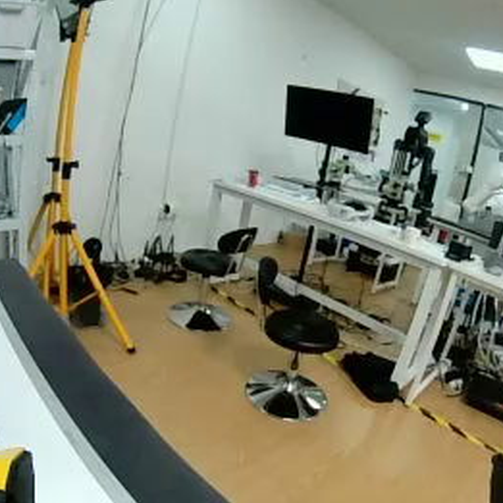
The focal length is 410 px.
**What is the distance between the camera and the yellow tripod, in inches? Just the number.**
74.8

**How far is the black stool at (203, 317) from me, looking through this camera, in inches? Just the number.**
90.2

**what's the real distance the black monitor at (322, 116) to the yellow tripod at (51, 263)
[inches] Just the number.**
70.9

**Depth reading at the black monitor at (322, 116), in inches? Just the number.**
93.2

